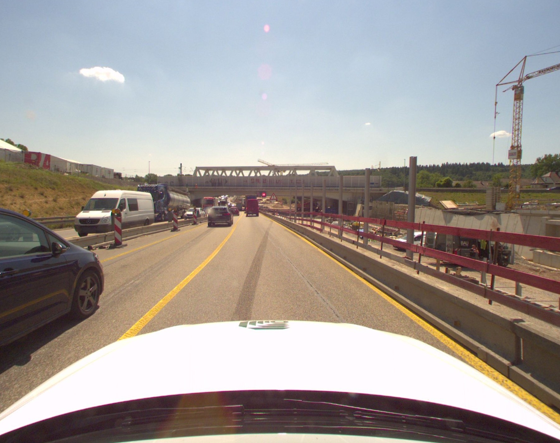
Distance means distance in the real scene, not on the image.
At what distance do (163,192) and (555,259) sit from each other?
121 feet

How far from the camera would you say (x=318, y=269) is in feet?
24.3

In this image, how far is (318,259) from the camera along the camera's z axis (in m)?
8.89

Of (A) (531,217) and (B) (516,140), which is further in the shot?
(B) (516,140)

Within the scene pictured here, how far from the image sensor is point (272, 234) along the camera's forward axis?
16.5 m

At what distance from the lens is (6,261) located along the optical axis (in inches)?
109

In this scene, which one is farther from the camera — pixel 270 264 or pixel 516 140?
pixel 516 140

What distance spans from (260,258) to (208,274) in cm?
251

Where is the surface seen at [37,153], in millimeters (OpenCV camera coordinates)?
(-34901, -9508, 40762)

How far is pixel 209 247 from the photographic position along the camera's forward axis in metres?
11.5

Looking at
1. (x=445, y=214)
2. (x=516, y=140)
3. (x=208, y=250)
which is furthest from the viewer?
(x=516, y=140)

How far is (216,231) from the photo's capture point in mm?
18739

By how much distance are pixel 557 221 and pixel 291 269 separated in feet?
108

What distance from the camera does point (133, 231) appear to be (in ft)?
48.9

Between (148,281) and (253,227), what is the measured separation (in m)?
16.8

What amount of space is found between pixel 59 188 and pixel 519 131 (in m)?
67.2

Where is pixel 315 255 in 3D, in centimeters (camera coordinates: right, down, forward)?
(101, 102, 935)

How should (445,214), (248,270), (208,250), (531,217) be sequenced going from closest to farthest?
(248,270)
(208,250)
(531,217)
(445,214)

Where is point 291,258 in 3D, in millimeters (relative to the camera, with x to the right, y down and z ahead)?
(286, 1064, 9116)

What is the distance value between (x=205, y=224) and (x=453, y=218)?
34615 millimetres

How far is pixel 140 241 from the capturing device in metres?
13.8

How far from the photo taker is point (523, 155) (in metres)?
52.2

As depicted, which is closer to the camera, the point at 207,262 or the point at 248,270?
the point at 248,270
